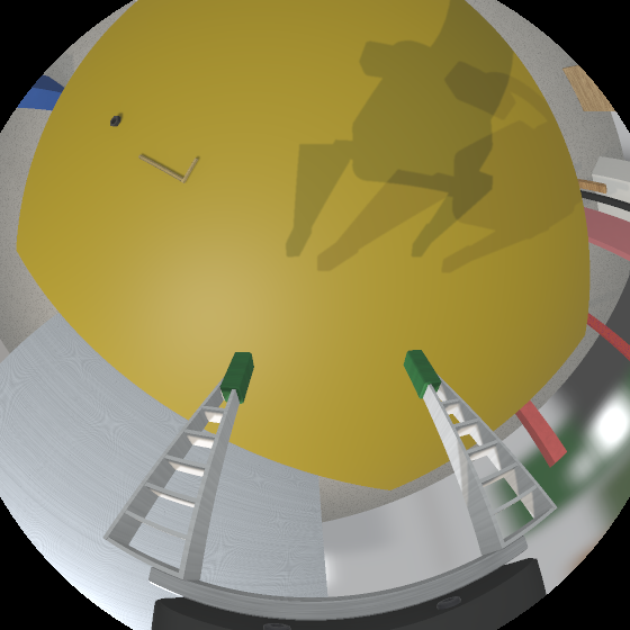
**Which is closer to the camera if you compare the spot at pixel (218,351) and the hex key at pixel (168,171)?
A. the hex key at pixel (168,171)
B. the spot at pixel (218,351)**
A

**What's the z-distance of the spot at pixel (174,223) from the camera?
A. 0.363 m
B. 0.141 m
C. 0.226 m**
B

**What is the depth value of the spot at pixel (189,376)?
A. 0.390 m
B. 0.211 m**
B

